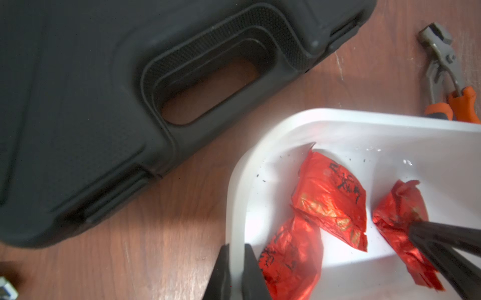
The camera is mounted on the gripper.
In the end effector frame, the vertical misalignment between the approach axis and the black case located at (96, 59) is 0.089 m up.
The white storage box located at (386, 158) sits 0.188 m from the gripper's fingertips.
Relative to my fingers, the black case is on my left.
